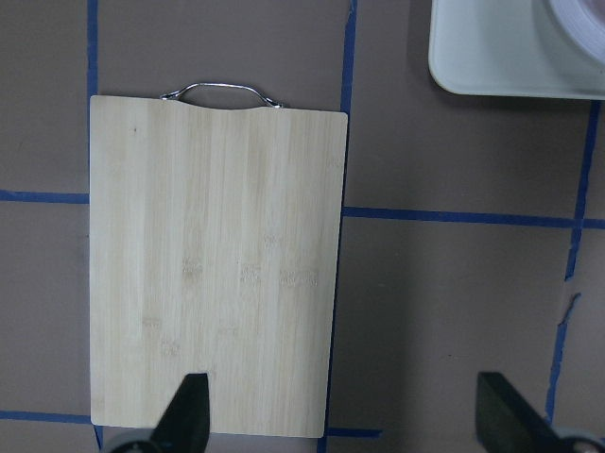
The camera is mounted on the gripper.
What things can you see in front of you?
Cutting board, white tray, round whitish object, blue tape lines
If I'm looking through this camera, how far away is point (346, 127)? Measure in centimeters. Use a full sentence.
The estimated depth of point (346, 127) from the camera is 41.6 cm.
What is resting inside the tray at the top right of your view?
A round, whitish object
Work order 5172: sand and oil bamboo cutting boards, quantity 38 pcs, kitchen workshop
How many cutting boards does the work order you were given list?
The work order lists 38 pcs.
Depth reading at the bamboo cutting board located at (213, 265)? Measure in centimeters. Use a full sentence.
The z-distance from the camera to the bamboo cutting board located at (213, 265) is 43.1 cm.
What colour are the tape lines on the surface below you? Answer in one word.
Blue
